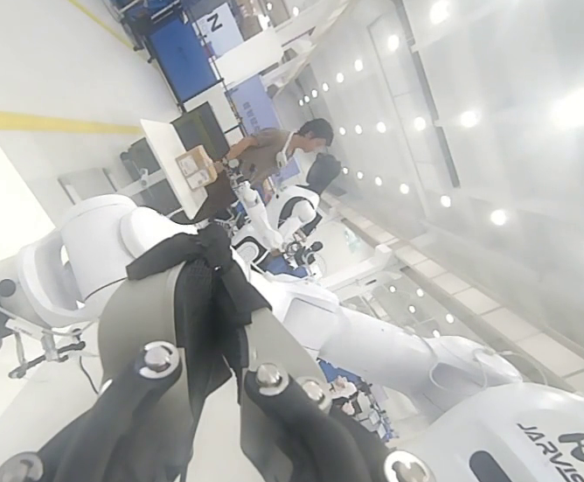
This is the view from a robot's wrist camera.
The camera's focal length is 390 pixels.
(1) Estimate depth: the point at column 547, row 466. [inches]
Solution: 14.0 inches
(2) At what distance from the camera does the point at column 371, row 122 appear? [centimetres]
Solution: 753.2 centimetres
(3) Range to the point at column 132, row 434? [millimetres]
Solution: 72 millimetres
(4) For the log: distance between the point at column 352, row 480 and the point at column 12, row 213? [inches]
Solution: 28.5 inches
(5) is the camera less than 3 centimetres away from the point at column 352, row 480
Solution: No
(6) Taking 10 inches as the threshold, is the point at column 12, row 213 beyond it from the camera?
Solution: Yes
